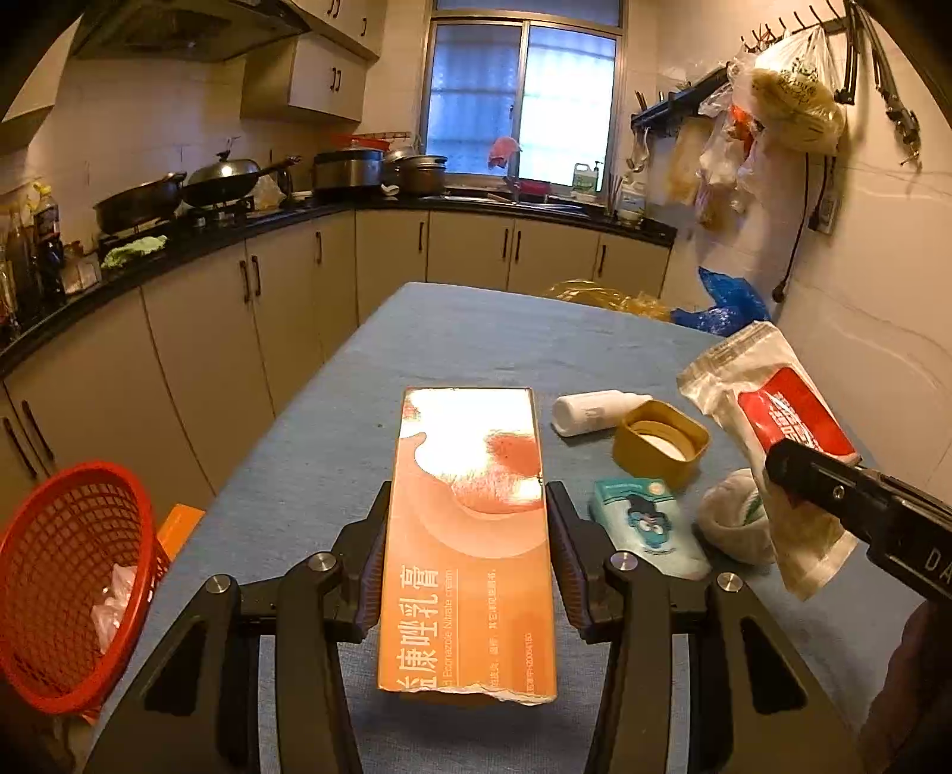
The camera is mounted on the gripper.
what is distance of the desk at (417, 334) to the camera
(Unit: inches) Around 15.5 inches
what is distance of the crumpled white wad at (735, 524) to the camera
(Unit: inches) Around 6.5 inches
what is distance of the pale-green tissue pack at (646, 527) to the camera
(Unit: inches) Around 6.8 inches
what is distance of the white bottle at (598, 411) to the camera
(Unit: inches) Around 10.2 inches
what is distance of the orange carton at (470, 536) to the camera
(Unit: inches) Around 3.7 inches
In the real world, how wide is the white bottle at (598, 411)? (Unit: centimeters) Around 3.0 centimeters
